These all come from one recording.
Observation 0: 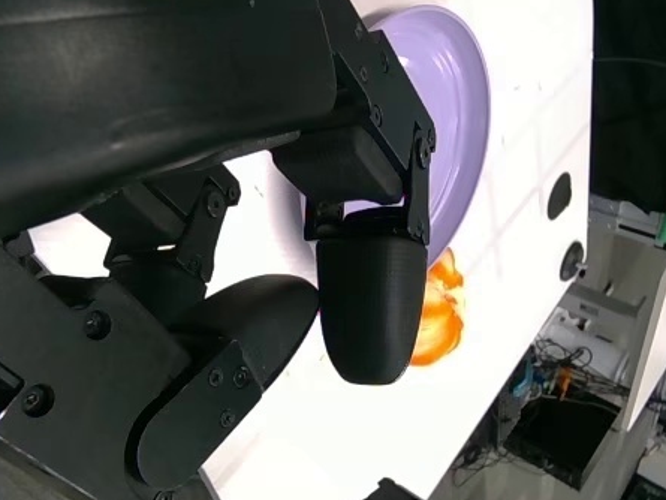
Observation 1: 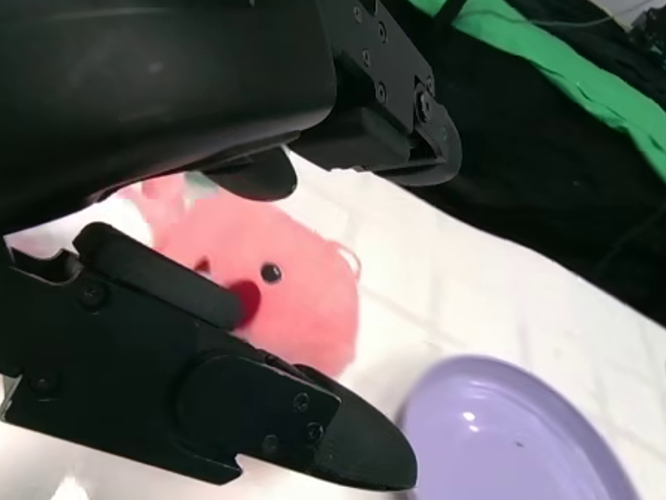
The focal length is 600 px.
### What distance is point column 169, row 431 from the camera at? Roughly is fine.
4 inches

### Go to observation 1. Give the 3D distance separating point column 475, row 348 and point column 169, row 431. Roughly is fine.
17 inches

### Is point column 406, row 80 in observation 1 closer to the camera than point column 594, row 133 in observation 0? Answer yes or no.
yes

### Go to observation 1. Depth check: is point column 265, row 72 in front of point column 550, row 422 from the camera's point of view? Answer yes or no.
yes

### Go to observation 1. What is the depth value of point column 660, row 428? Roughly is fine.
21 inches

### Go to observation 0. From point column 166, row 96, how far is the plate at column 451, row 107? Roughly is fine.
16 inches

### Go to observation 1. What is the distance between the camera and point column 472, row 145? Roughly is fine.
36 inches

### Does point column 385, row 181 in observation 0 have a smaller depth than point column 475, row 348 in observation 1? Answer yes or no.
yes

